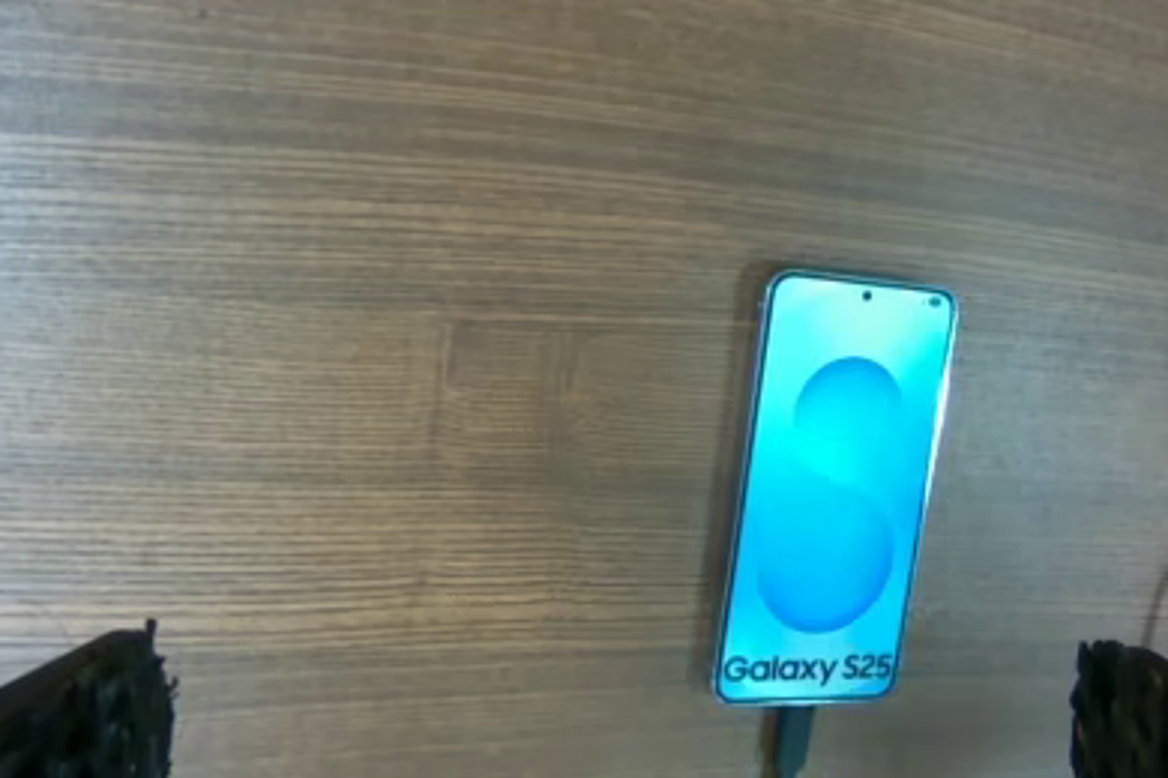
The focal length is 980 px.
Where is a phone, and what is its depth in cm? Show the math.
Location: (855, 333)
Edge pixels: (804, 701), (865, 280)
Span in pixels = √((865 − 804)² + (701 − 280)²) = 425 px
Real span ≈ 14.5 cm
Depth = focal length × real span ÷ span in pixels = 980 × 14.5 ÷ 425 = 33.4 cm
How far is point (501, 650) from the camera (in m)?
0.31
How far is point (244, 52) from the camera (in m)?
0.26
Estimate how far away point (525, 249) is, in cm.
29.1
